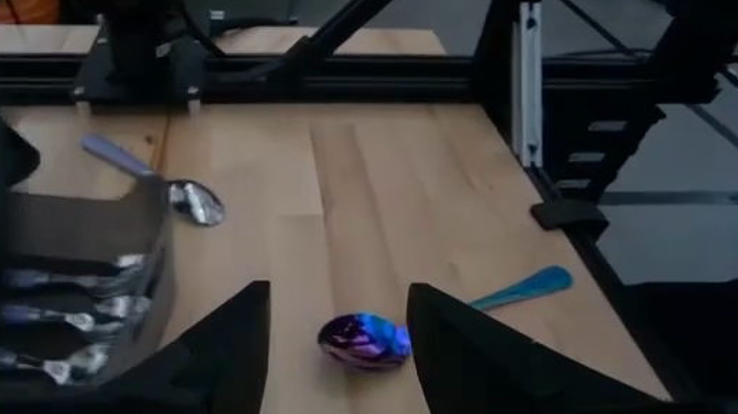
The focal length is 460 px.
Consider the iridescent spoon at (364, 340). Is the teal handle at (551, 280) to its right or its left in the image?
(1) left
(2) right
(2) right

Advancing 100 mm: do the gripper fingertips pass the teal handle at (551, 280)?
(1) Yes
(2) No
(2) No

